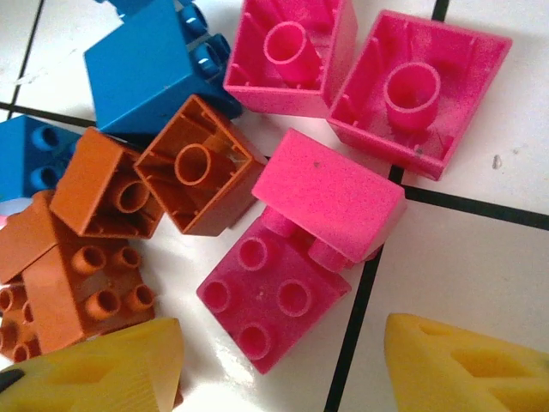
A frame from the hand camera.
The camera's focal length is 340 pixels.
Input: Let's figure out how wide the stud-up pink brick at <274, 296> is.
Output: 1.2 inches
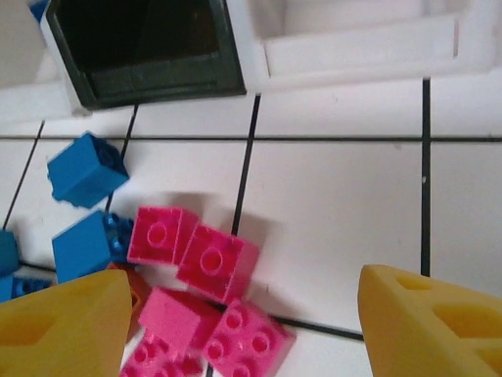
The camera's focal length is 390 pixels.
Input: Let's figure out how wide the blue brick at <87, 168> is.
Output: 2.1 inches
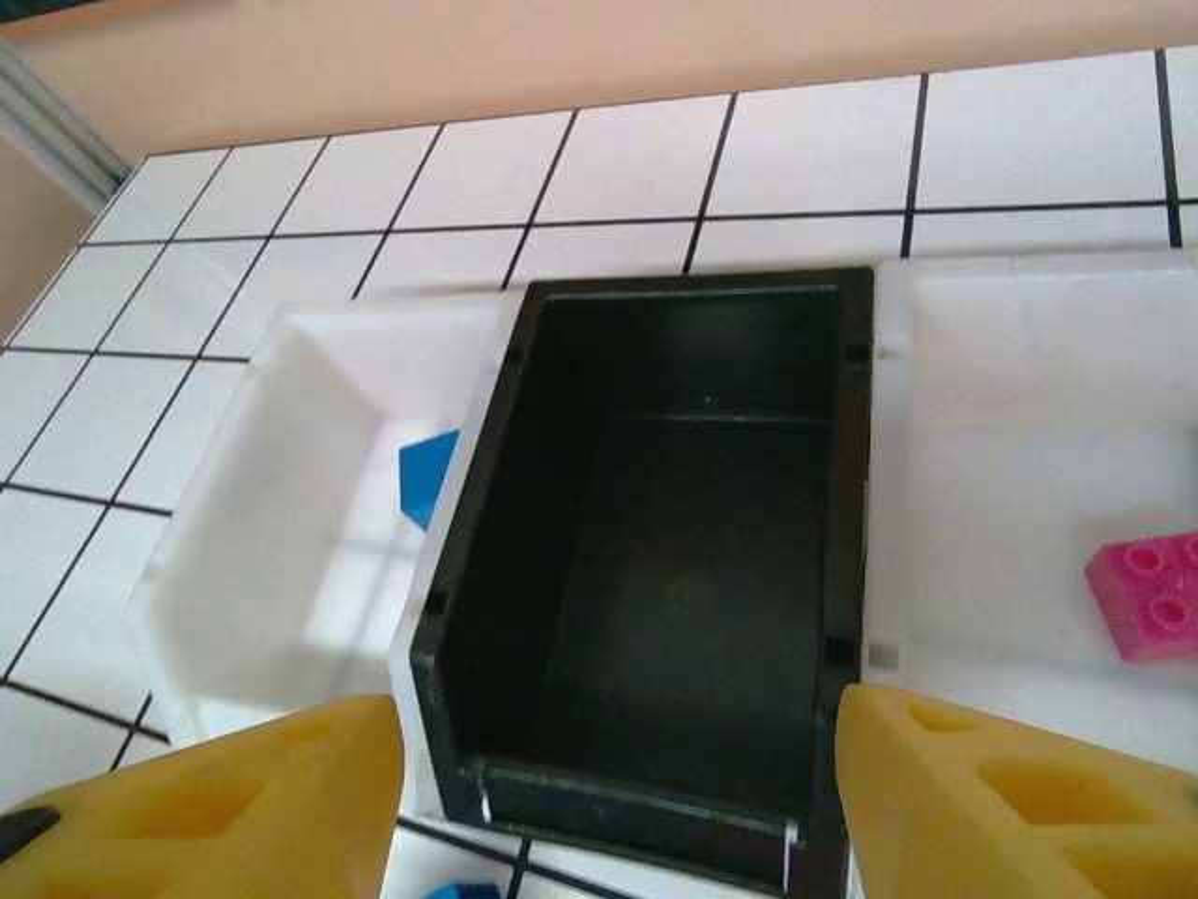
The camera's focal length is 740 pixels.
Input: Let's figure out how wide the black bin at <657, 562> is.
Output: 4.7 inches
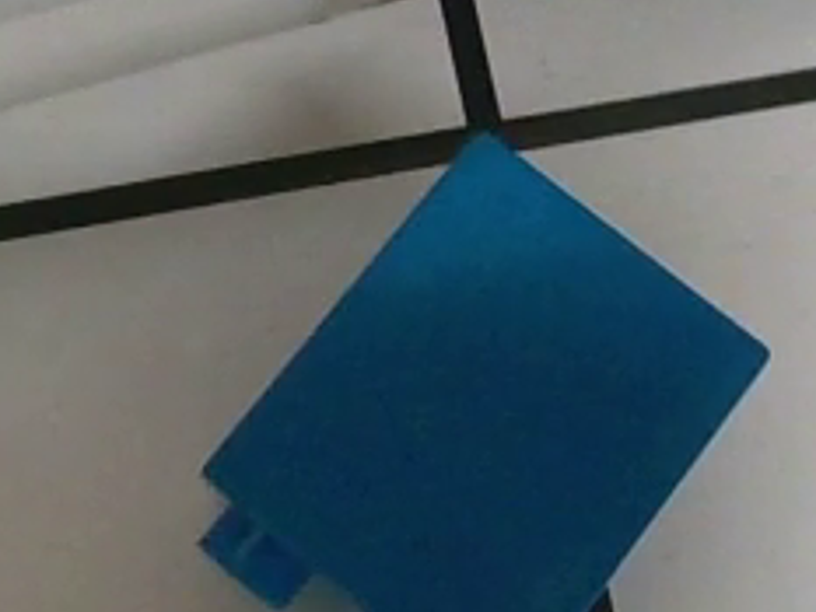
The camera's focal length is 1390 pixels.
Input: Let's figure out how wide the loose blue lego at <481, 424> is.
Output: 1.2 inches
